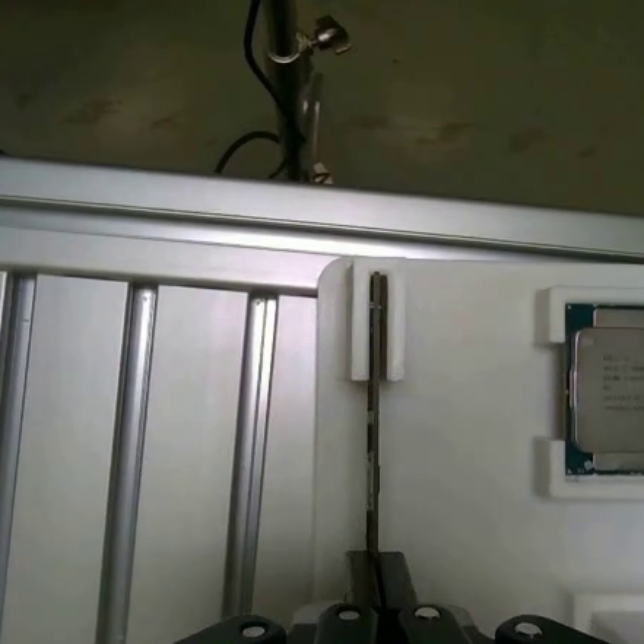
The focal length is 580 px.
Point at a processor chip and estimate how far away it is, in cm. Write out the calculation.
Position in the image: (637, 358)
Edges: (638, 307), (638, 472)
Size in pixels = 472 - 307 = 165 px
Actual size ≈ 5.1 cm
Distance = focal length × actual size / size in pixels = 580 × 5.1 / 165 = 17.9 cm
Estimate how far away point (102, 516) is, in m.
0.19
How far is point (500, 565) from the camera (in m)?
0.18
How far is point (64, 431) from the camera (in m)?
0.19
